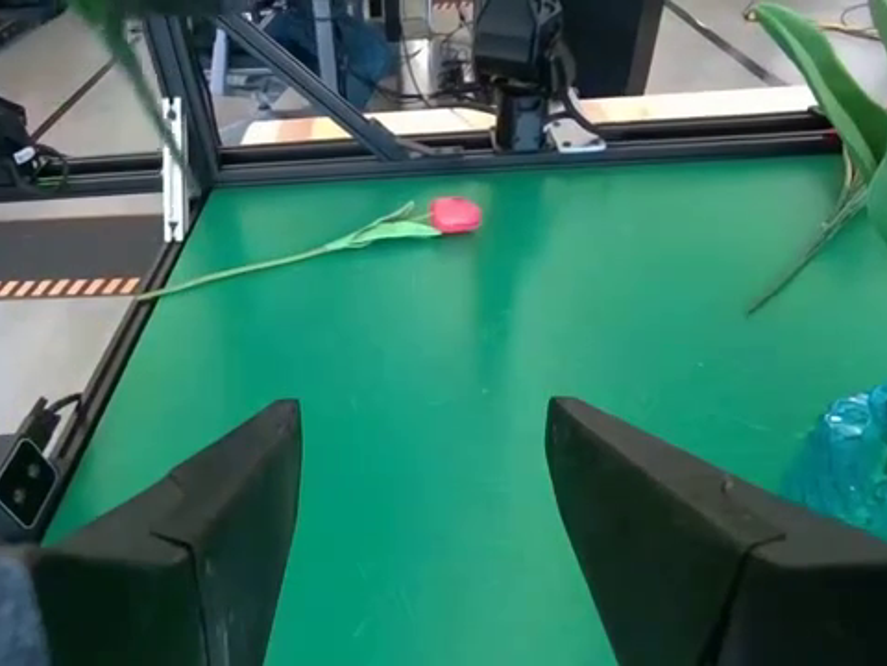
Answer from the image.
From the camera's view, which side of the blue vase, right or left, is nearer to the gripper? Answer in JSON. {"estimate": "left"}
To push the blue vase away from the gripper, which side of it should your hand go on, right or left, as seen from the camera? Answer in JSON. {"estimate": "left"}
